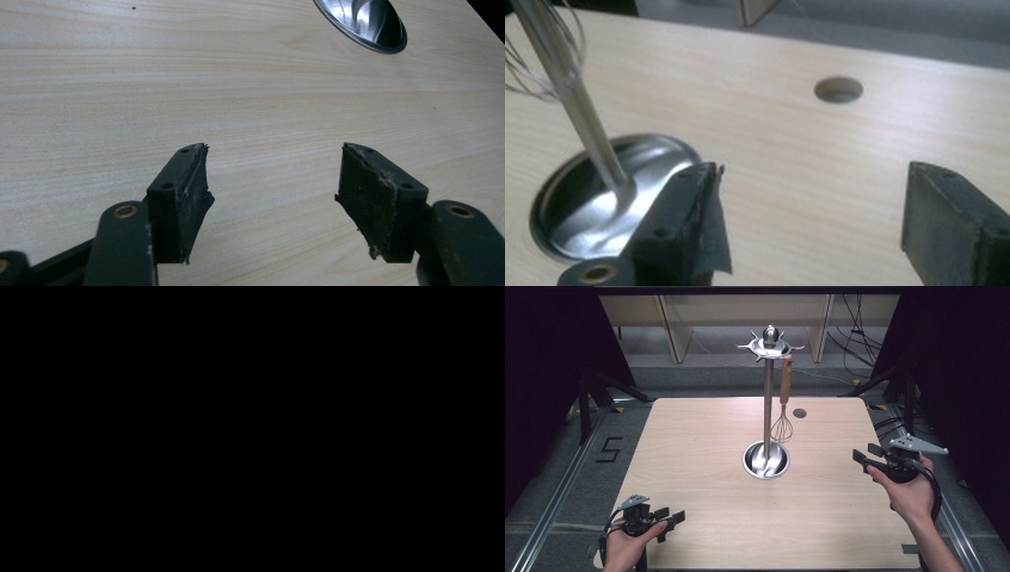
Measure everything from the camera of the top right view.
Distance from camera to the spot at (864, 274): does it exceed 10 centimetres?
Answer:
yes
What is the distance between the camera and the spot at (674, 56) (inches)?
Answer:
about 21.4 inches
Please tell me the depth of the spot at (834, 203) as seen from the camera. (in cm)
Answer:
about 33.7 centimetres
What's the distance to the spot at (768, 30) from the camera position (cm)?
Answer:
about 182.2 centimetres
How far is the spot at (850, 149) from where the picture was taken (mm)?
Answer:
about 380 millimetres
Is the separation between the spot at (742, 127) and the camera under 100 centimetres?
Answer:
yes
